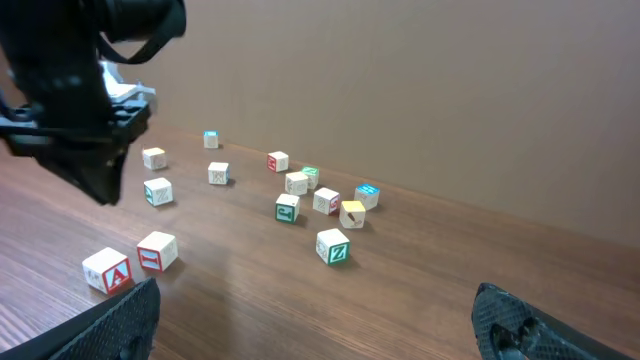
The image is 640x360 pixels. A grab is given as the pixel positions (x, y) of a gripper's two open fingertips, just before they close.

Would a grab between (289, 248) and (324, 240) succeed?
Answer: No

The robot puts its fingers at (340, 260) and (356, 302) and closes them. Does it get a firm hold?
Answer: No

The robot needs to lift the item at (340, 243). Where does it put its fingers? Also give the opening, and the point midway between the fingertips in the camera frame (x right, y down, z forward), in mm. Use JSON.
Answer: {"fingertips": [[308, 257], [352, 248]], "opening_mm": 62, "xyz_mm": [18, 93, 411]}

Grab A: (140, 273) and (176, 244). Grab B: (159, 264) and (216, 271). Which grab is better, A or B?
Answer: A

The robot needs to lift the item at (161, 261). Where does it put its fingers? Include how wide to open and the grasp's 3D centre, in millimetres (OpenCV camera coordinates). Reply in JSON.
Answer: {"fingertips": [[130, 255], [187, 260]], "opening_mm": 65, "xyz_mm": [-181, 90, 370]}

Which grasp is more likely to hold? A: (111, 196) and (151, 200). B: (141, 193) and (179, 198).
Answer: B

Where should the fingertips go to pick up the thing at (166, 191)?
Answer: [[136, 200], [180, 193]]

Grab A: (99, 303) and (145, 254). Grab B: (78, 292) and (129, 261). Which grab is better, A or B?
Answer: B

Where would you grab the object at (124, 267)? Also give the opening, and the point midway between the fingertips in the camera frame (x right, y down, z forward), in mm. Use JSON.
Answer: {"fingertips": [[70, 302], [129, 254]], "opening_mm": 77, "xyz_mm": [-224, 101, 337]}

